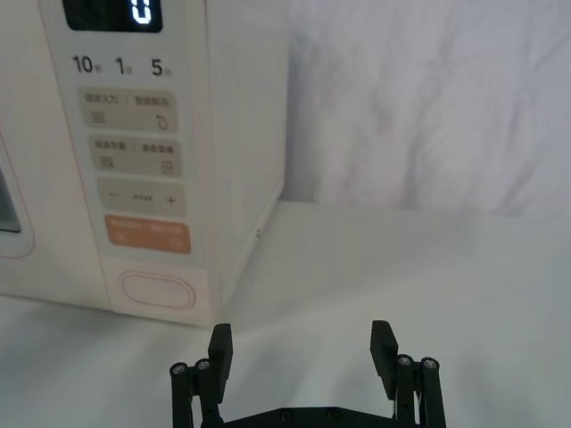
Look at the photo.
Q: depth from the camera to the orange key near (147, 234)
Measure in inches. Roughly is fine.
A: I'd estimate 9 inches.
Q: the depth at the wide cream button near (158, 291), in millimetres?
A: Close to 250 millimetres.
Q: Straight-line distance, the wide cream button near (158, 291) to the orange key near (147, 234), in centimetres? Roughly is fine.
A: My estimate is 5 centimetres.
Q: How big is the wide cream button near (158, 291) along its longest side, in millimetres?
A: Roughly 55 millimetres at its longest.
